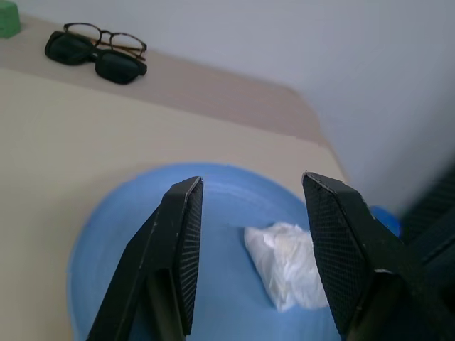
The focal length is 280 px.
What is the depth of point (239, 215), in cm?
24.6
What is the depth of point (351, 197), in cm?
7.5
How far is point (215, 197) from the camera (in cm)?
25.3
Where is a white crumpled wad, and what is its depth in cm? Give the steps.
Position in the image: (284, 261)
Endpoints: (273, 223), (294, 305)
Span in the image = sqrt((294 - 273)^2 + (305 - 223)^2) = 85 px
Actual span ≈ 6.6 cm
Depth = focal length * actual span / span in the image = 280 * 6.6 / 85 = 21.7 cm
